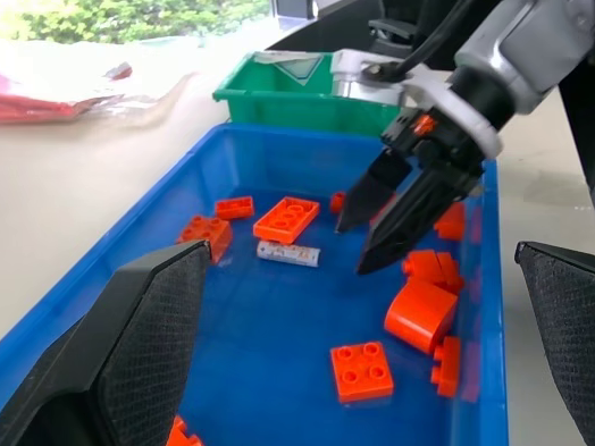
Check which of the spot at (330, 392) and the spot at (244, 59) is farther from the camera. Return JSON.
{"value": "spot at (244, 59)"}
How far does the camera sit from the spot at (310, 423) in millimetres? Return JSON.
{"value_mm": 230}
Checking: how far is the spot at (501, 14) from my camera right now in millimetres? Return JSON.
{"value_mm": 231}
